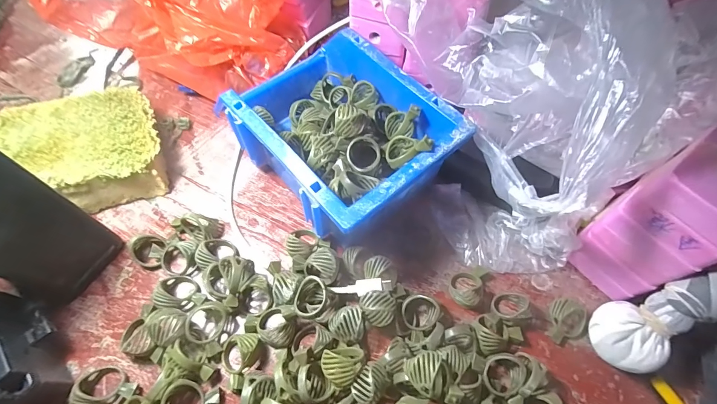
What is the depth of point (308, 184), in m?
0.245
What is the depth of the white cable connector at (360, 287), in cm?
25.0
